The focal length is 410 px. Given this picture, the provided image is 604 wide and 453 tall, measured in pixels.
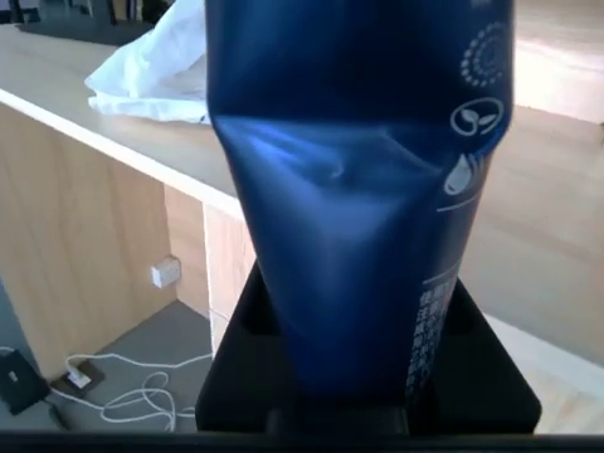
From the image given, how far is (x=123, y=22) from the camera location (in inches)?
35.86

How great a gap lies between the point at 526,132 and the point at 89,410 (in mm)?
1331

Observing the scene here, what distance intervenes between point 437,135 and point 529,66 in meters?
0.656

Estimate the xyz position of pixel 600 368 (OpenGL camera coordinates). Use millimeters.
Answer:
(149, -70, -199)

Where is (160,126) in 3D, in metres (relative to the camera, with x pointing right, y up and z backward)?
(-0.137, 0.097, -0.404)

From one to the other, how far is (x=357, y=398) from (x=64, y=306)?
1366mm

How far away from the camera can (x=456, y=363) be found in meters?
0.073

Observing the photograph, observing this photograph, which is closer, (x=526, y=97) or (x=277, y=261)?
(x=277, y=261)

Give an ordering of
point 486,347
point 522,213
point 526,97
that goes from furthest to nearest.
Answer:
point 526,97
point 522,213
point 486,347

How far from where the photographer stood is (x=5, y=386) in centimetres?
123.5

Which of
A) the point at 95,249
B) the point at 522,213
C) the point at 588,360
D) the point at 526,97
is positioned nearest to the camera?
the point at 588,360

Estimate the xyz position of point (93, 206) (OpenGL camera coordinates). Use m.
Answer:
(-0.581, 0.055, -1.171)

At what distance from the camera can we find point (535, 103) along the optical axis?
597 mm

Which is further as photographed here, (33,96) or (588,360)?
(33,96)

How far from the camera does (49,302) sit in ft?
3.886

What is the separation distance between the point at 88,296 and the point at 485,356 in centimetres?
138.6

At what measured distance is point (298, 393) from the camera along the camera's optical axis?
69mm

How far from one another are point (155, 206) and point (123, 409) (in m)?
0.611

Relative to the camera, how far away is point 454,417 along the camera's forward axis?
0.210 feet

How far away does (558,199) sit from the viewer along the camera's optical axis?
1.157ft

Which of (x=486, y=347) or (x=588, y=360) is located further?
(x=588, y=360)

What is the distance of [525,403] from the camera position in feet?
0.216

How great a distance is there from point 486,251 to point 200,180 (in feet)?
0.690
